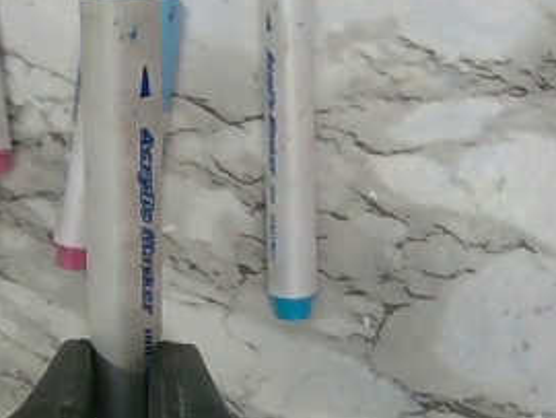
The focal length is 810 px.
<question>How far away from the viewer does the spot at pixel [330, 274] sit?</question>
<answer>~230 mm.</answer>
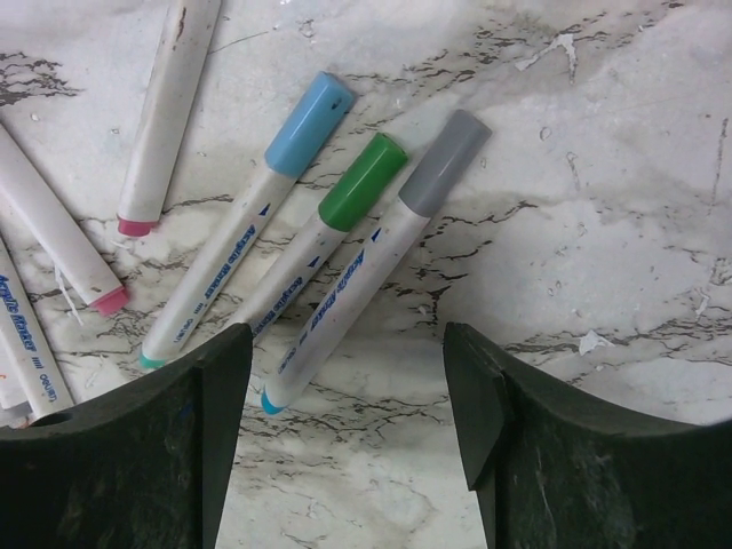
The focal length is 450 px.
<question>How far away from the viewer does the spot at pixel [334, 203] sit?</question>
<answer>~137 mm.</answer>
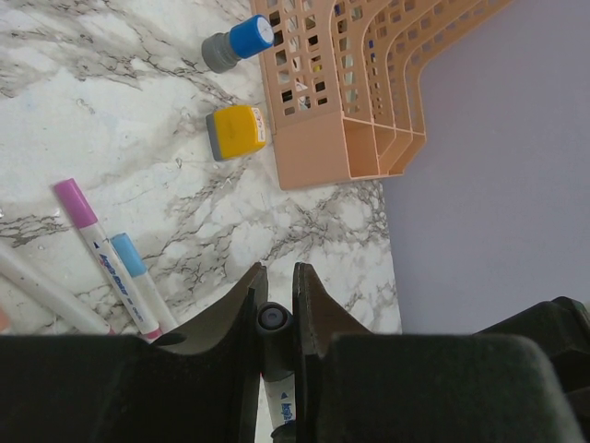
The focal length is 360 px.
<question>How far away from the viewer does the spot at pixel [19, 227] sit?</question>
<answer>~205 mm.</answer>
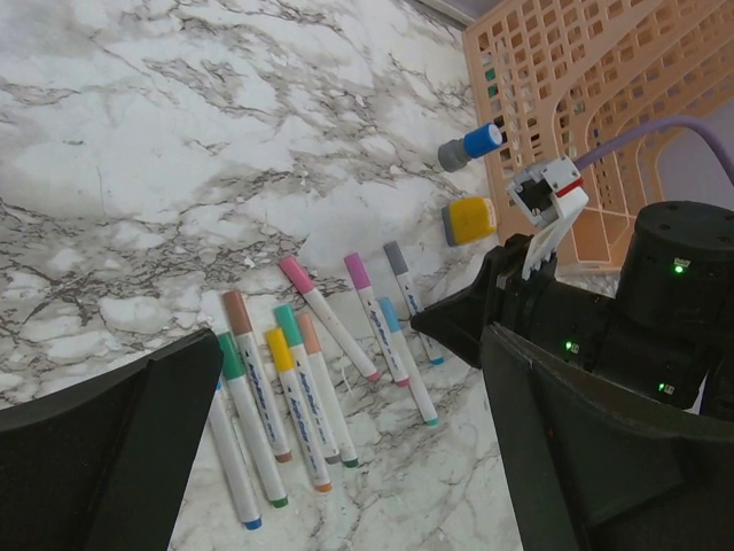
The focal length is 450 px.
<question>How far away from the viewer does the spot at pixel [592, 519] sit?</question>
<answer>~79 mm.</answer>
